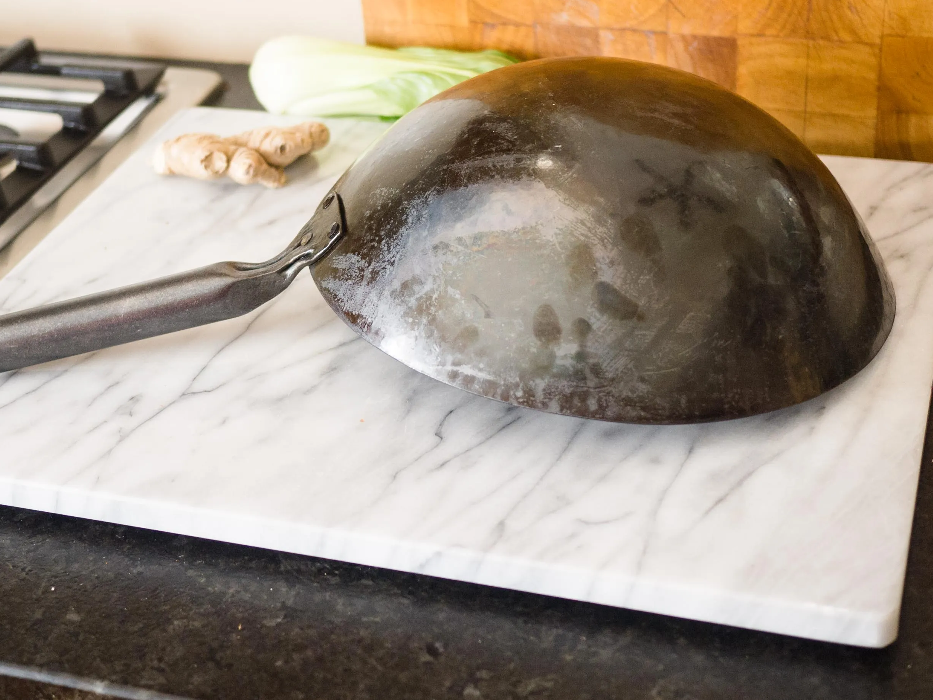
The segment joining the carbon steel wok at (555, 257) and the metal wok handle at (149, 304) has a length of nine inches.
Comparing the ginger root at (241, 153) and the carbon steel wok, the smaller distance from the camera belongs to the carbon steel wok.
The range from the camera to the metal wok handle is thirty-nine inches.
